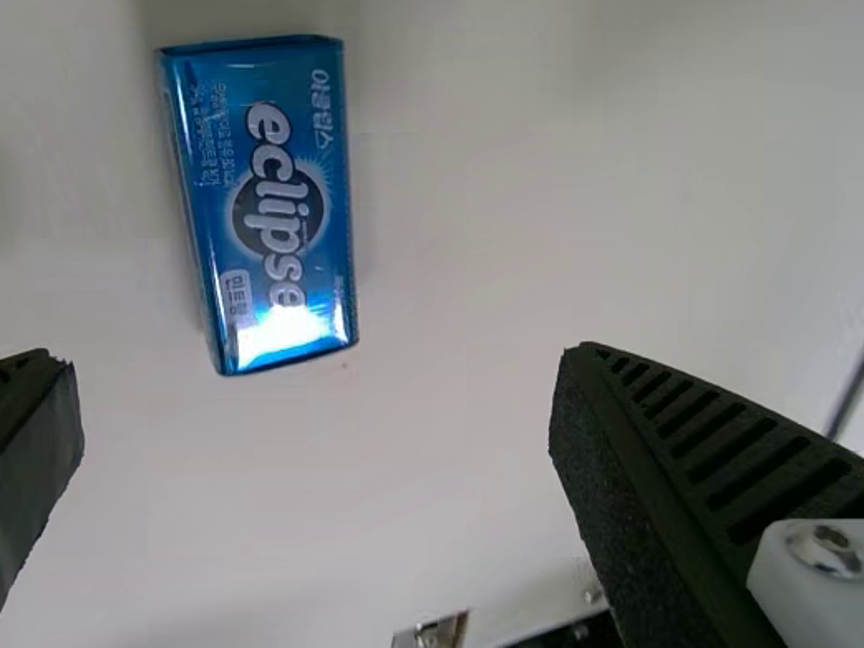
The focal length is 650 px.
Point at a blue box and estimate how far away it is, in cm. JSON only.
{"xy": [254, 106], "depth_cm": 12.2}
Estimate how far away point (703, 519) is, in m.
0.072
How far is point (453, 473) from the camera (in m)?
0.236
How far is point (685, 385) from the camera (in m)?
0.096
